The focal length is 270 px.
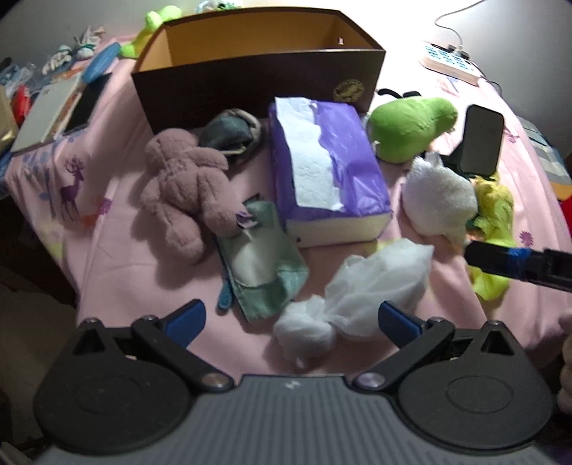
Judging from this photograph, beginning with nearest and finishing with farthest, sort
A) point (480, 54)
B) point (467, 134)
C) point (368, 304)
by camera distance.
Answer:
point (368, 304) → point (467, 134) → point (480, 54)

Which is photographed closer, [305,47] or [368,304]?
[368,304]

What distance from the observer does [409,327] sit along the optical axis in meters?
0.108

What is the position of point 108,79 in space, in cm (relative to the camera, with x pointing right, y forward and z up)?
(-39.9, 38.6, 33.9)

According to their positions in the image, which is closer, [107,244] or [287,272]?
[287,272]

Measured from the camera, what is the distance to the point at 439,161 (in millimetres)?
226

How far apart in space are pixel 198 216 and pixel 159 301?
0.095m

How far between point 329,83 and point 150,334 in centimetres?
33.5

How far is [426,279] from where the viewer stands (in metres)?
0.202

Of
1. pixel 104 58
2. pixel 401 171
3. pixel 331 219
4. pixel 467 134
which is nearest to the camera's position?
pixel 331 219

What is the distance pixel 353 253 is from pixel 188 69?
270mm

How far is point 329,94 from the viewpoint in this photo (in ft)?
1.043

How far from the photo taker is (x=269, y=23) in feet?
1.185

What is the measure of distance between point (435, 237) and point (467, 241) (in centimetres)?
4.2

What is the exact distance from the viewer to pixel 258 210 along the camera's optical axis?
0.248 m

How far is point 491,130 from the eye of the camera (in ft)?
0.768

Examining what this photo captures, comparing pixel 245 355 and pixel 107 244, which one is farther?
pixel 107 244

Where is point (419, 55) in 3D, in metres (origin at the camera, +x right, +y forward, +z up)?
(0.302, 0.480, 0.442)

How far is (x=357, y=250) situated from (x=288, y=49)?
415 millimetres

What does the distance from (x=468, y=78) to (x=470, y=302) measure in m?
0.578

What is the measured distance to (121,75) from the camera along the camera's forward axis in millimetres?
409

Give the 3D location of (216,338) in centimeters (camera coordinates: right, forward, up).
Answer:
(-7.0, 22.0, -9.0)

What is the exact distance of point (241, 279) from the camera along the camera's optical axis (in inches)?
9.09
